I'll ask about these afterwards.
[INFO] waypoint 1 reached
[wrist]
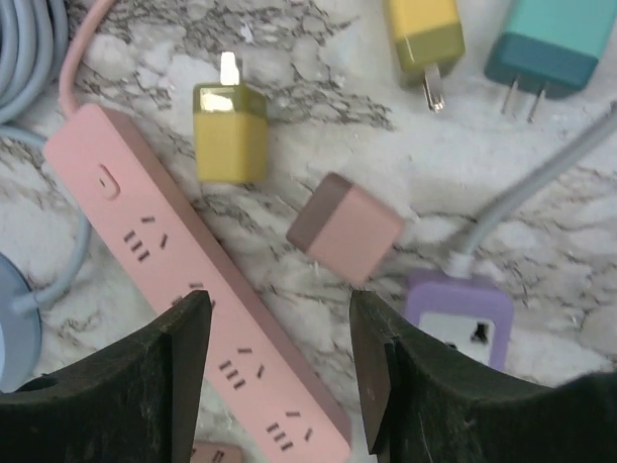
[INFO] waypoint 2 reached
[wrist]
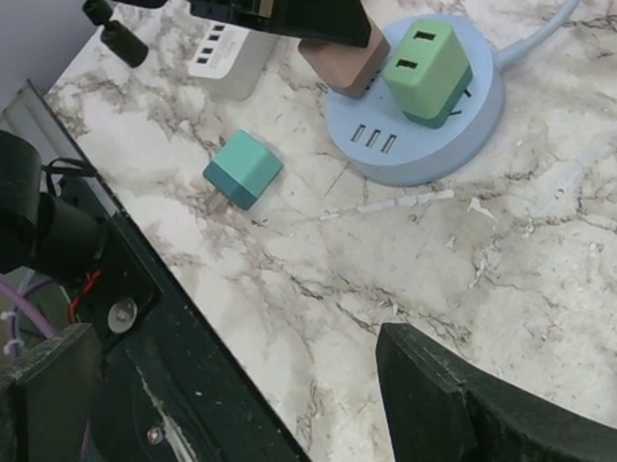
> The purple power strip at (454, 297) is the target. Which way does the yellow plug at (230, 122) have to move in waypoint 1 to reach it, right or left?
Right
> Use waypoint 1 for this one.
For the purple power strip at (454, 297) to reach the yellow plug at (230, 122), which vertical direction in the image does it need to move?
Up
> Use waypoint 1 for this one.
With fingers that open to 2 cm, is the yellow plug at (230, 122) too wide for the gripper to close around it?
Yep
